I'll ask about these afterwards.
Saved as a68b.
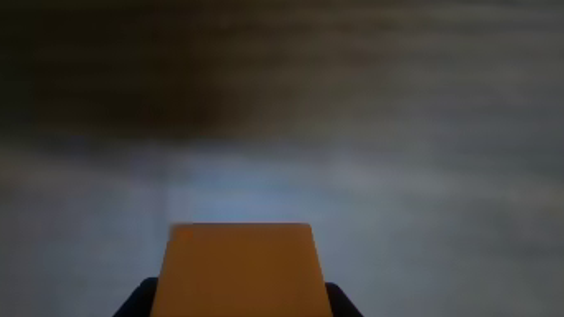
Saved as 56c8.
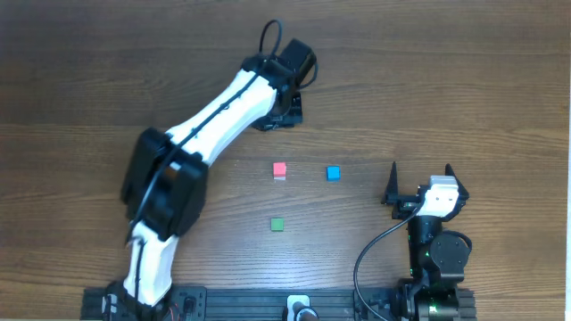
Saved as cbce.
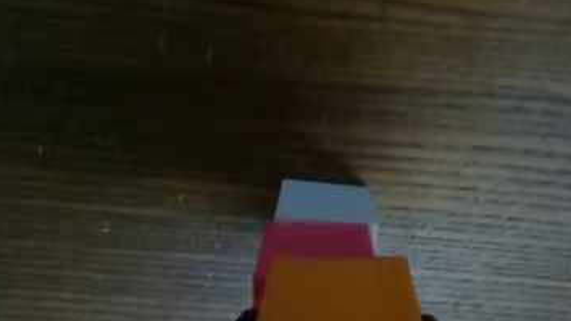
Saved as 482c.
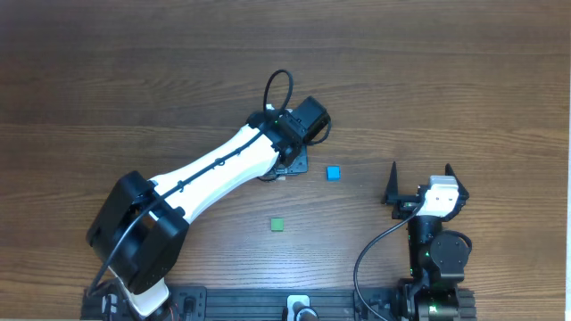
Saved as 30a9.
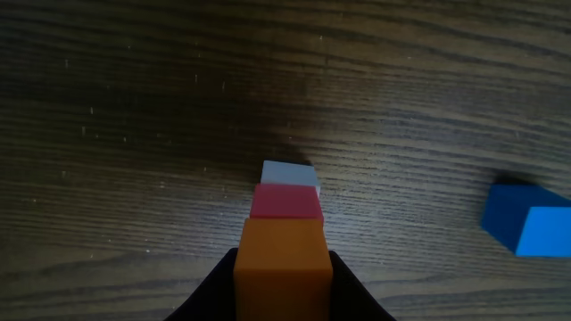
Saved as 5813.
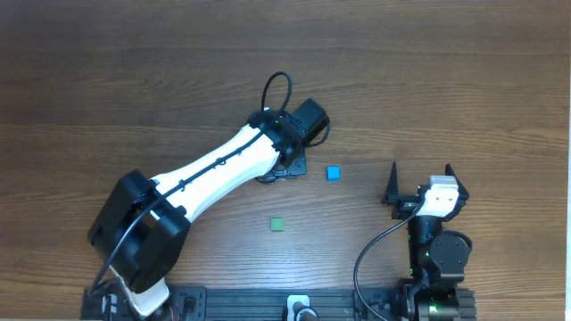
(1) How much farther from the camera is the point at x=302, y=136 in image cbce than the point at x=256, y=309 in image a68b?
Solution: 72 millimetres
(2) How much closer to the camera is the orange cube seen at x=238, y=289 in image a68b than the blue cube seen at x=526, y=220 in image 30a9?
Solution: 46 millimetres
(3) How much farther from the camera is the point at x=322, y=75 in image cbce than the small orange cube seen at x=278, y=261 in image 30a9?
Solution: 66 millimetres
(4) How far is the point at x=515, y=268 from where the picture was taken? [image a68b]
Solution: 171 millimetres
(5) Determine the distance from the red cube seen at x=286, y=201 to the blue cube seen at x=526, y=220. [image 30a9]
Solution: 112 millimetres
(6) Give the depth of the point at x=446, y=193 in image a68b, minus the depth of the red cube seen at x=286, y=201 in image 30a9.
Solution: 48 millimetres
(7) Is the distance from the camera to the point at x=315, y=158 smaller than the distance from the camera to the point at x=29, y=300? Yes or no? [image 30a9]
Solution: Yes
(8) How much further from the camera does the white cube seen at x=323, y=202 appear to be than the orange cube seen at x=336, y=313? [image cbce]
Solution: 55 millimetres
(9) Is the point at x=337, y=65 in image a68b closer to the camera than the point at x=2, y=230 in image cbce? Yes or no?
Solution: Yes
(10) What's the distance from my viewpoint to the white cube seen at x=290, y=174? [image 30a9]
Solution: 138 millimetres
